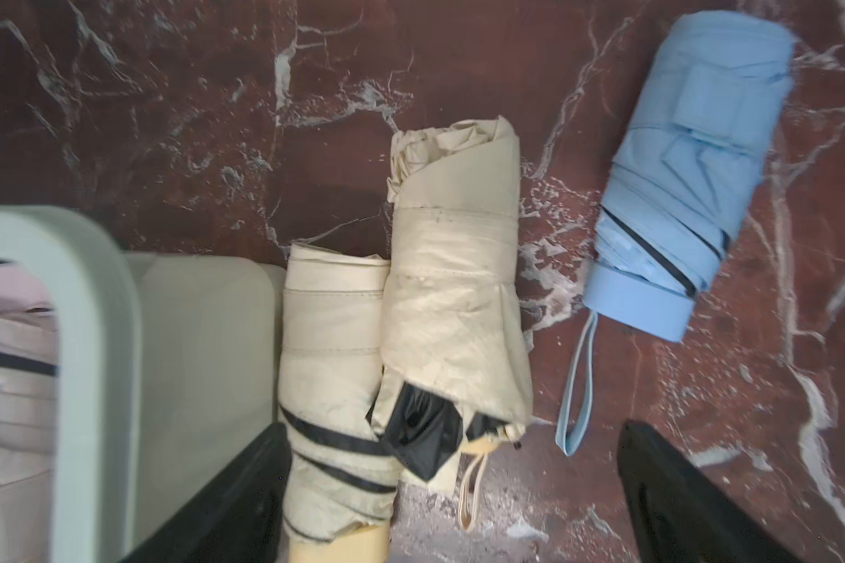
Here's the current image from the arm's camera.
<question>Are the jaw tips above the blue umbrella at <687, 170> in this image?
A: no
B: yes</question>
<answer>A: no</answer>
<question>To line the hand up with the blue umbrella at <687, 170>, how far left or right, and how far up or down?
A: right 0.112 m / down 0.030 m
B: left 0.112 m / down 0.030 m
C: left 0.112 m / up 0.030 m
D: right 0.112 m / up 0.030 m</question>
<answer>D: right 0.112 m / up 0.030 m</answer>
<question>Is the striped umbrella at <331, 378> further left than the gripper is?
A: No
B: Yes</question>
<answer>B: Yes</answer>
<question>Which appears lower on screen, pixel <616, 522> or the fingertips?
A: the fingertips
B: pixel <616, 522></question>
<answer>B: pixel <616, 522></answer>
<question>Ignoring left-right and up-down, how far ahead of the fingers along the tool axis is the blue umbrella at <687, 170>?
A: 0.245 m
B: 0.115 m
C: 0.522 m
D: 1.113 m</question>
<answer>B: 0.115 m</answer>
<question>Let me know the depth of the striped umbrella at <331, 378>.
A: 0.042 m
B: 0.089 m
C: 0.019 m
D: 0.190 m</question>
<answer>D: 0.190 m</answer>
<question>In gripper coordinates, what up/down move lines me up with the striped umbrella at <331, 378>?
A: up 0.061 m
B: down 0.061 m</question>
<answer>B: down 0.061 m</answer>
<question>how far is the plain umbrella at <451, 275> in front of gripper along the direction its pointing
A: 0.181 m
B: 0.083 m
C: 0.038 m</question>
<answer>B: 0.083 m</answer>
